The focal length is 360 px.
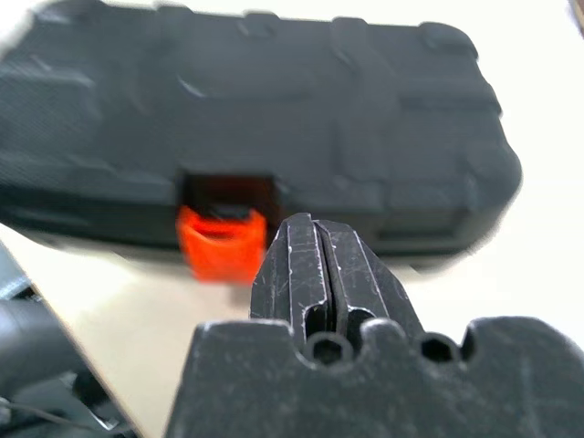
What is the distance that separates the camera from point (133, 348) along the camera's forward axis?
0.162 meters

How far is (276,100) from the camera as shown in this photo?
16.2cm

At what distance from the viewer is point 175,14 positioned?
0.198m

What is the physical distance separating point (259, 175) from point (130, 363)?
102mm

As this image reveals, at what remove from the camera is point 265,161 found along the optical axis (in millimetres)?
141

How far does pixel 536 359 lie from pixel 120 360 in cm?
16.1

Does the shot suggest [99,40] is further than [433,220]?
Yes

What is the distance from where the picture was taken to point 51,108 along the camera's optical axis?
0.153m

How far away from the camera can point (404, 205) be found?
5.42 inches

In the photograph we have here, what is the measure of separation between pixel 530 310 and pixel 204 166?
163 mm

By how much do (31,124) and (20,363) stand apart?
13.00 inches

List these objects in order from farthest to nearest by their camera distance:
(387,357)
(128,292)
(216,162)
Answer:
(128,292) → (216,162) → (387,357)

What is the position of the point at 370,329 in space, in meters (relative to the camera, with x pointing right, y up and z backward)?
(0.012, -0.017, -0.053)

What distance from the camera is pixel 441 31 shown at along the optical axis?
0.200m

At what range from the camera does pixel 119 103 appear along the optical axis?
156mm

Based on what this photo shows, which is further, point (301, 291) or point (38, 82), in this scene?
point (38, 82)

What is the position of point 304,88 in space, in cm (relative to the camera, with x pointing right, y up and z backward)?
(0.7, 5.9, -16.7)

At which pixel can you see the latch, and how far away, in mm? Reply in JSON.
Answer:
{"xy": [223, 241], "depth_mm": 136}
